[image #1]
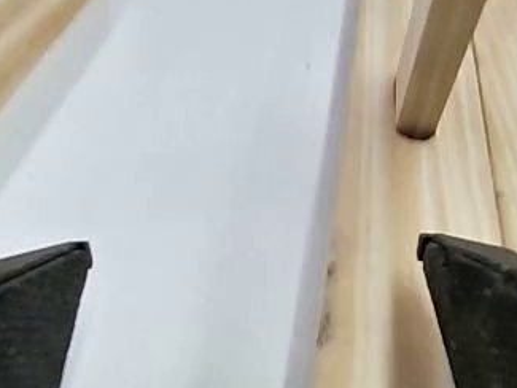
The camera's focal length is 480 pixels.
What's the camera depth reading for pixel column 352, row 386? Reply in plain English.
Pixel column 352, row 386 sits about 89 mm away.
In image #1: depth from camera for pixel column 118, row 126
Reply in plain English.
161 mm, roughly.
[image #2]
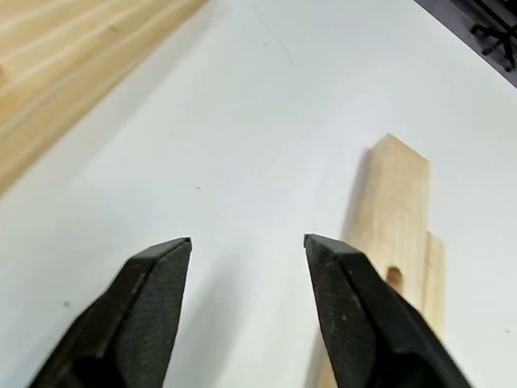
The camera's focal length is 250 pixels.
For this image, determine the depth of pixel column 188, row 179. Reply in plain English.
The depth is 141 mm.
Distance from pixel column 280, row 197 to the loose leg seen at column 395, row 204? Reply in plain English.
About 74 mm.
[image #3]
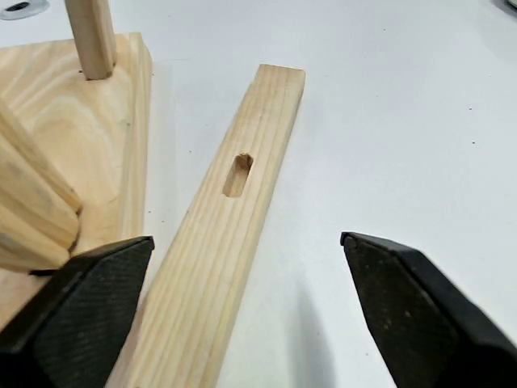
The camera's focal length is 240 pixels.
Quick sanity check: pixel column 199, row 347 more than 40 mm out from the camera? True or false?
true
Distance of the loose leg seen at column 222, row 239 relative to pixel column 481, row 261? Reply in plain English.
The distance is about 134 mm.
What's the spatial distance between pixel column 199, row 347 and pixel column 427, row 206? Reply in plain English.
About 143 mm.
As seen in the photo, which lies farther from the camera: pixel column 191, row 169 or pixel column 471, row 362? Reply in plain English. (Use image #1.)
Pixel column 191, row 169, I'd say.
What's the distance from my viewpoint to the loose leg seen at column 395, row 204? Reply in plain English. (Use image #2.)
It's about 161 mm away.
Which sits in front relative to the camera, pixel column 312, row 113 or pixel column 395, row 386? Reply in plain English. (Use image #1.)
Pixel column 395, row 386 is nearer the lens.
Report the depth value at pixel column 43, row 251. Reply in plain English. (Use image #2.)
Somewhere near 101 mm.
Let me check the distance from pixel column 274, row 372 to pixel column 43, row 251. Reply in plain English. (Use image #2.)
Best guess: 115 mm.
